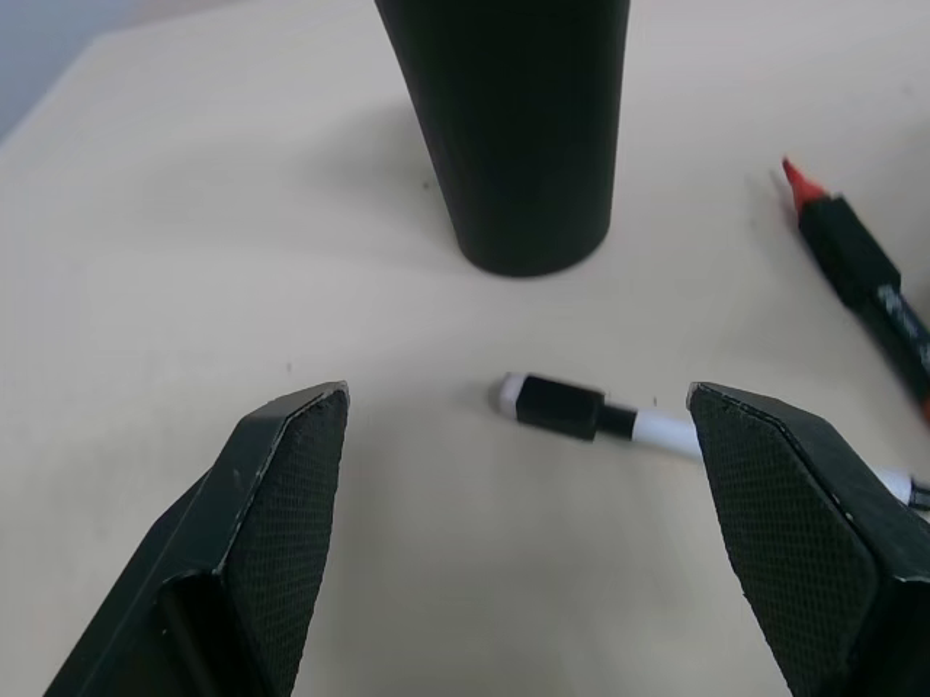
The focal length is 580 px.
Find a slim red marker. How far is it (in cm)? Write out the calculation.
Location: (858, 267)
Edge pixels: (841, 300), (892, 264)
Apparent span = √((892 - 841)² + (300 - 264)²) = 62 px
True span ≈ 1.8 cm
Depth = focal length · true span / apparent span = 580 · 1.8 / 62 = 16.8 cm
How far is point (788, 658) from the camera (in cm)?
7.1
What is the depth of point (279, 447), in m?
0.072
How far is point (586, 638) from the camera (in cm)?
10.6
